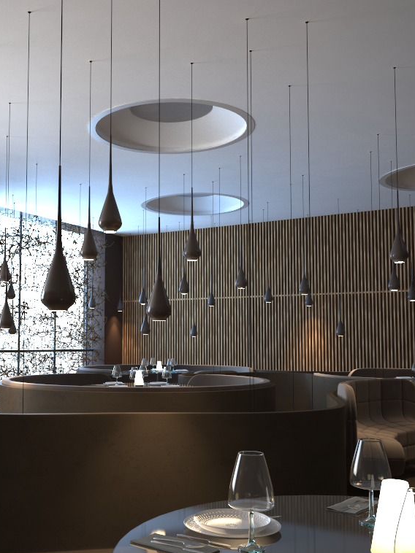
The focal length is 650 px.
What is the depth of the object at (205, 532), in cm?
223.1
